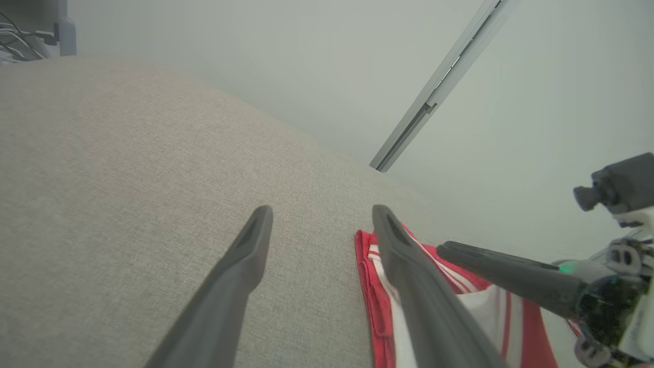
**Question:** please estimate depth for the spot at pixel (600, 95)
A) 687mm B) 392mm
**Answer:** A

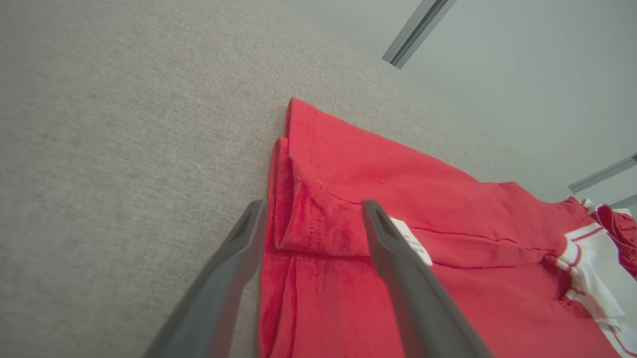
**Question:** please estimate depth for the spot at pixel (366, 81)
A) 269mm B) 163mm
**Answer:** A

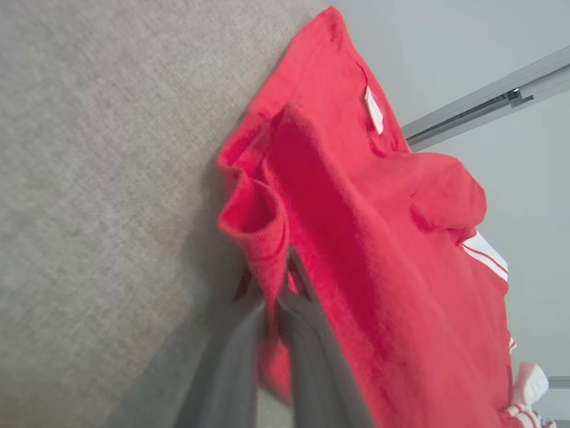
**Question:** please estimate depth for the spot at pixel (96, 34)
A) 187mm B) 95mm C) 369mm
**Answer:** B

